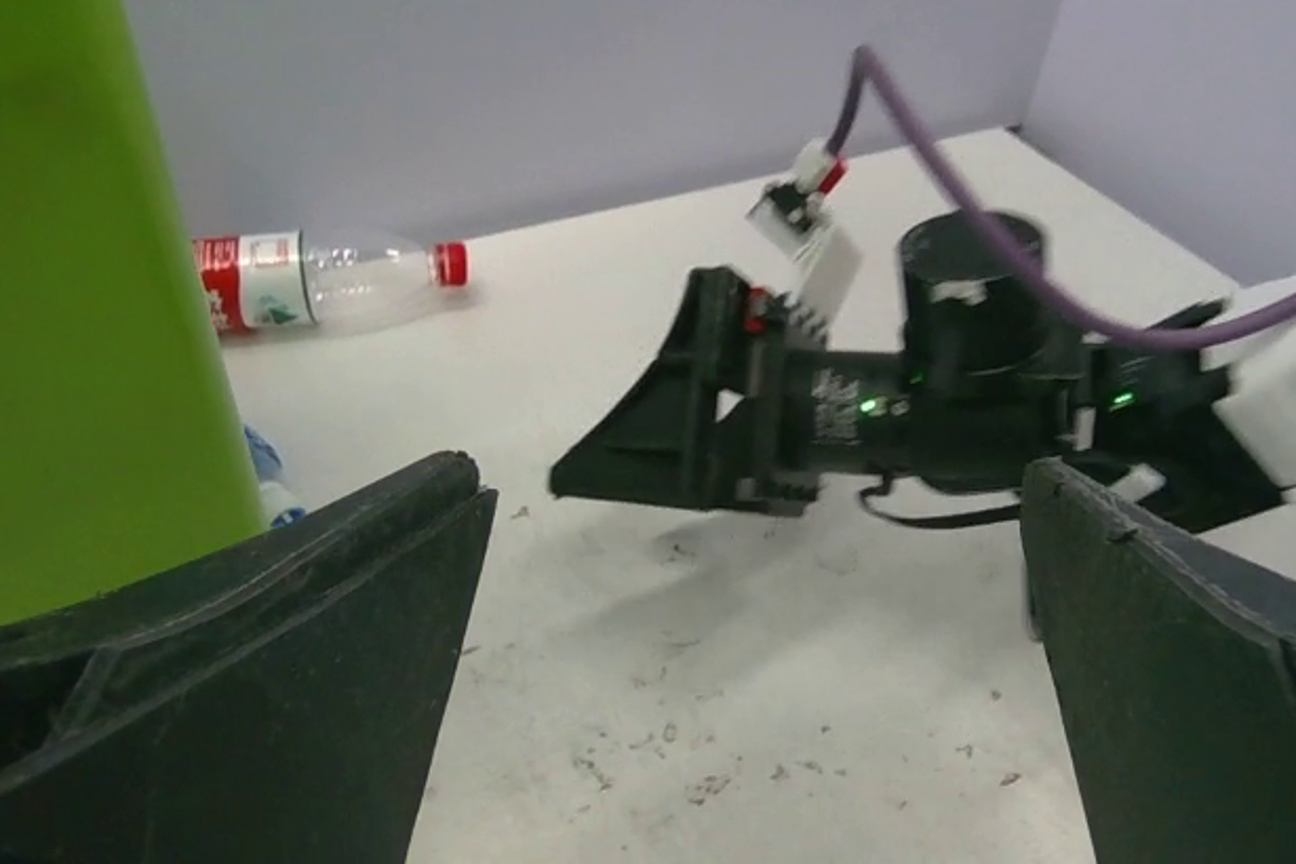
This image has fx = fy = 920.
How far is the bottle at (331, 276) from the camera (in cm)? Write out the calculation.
Real size ≈ 6.0 cm
Edge pixels: (330, 237), (333, 325)
Apparent size = √((333 - 330)² + (325 - 237)²) = 88 px
Depth = focal length × real size / apparent size = 920 × 6.0 / 88 = 62.7 cm
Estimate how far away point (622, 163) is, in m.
0.774
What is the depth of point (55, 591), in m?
0.294
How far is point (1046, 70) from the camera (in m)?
0.998
